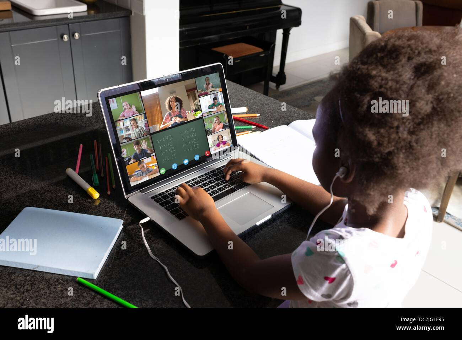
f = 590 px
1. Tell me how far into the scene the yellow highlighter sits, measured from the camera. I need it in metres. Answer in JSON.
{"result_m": 1.28}
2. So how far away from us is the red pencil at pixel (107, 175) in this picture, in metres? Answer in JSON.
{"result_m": 1.31}
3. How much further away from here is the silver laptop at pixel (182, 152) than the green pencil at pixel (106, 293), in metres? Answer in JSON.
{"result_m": 0.28}
